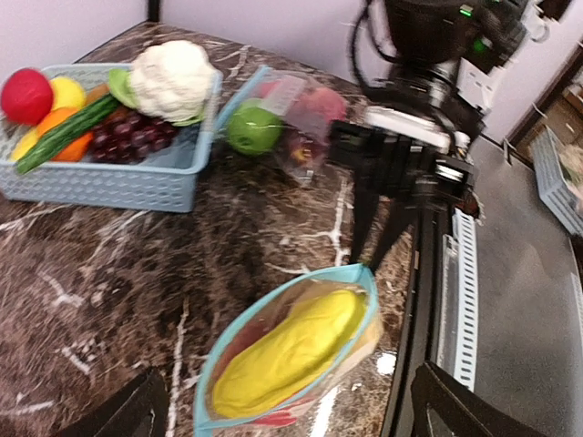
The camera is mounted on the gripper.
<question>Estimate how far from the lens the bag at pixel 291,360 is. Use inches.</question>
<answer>6.7 in</answer>
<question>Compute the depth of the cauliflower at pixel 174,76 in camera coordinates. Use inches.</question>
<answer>12.7 in</answer>
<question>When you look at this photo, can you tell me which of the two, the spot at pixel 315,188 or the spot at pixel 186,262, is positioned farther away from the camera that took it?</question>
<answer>the spot at pixel 315,188</answer>
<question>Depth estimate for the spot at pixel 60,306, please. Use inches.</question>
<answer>10.4 in</answer>
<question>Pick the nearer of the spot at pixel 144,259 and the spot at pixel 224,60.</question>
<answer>the spot at pixel 144,259</answer>
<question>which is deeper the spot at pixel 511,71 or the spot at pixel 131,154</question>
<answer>the spot at pixel 511,71</answer>
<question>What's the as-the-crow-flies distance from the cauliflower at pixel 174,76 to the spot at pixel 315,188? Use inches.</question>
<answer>9.4 in</answer>
